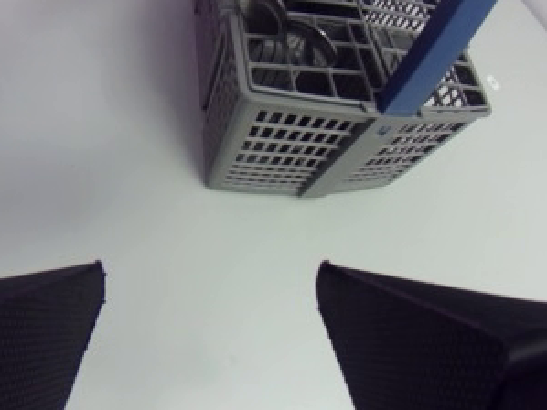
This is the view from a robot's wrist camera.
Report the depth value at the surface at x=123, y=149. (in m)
About 0.267 metres.
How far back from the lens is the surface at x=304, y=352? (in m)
About 0.258 metres.
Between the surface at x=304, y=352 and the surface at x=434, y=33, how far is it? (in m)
About 0.201 metres.
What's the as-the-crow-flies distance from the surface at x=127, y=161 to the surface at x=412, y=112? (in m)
About 0.182 metres.
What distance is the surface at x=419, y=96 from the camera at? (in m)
About 0.177 metres.
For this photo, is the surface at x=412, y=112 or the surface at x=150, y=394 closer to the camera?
The surface at x=412, y=112.
